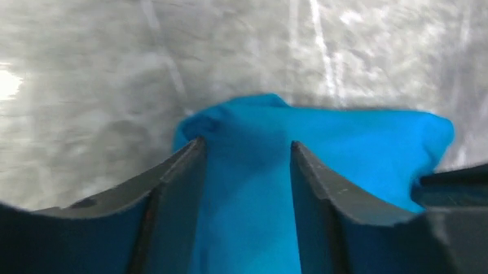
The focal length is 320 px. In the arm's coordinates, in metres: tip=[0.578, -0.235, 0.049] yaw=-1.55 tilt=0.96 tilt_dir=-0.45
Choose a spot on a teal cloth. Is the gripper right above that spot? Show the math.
Teal cloth: pixel (245, 259)
Going straight down, the gripper lands at: (228, 141)
Gap right in the image ≈ 0.010 m
Gap up in the image ≈ -0.066 m
Image right, in the arm's axes = (cos(yaw), sin(yaw)) = (cos(-1.55), sin(-1.55)) = (0.021, -1.000)
Image up, in the arm's axes = (-sin(yaw), cos(yaw)) = (1.000, 0.021)
Move = gap right × image right + gap up × image up = 0.010 × (0.021, -1.000) + (-0.066) × (1.000, 0.021) = (-0.066, -0.011) m
New position = tip + move = (0.578, -0.235) + (-0.066, -0.011) = (0.512, -0.246) m
Distance to move = √((-0.066)² + (-0.011)²) = 0.067 m
Lined up (within 0.02 m)? 0.067 ≥ 0.02, so no
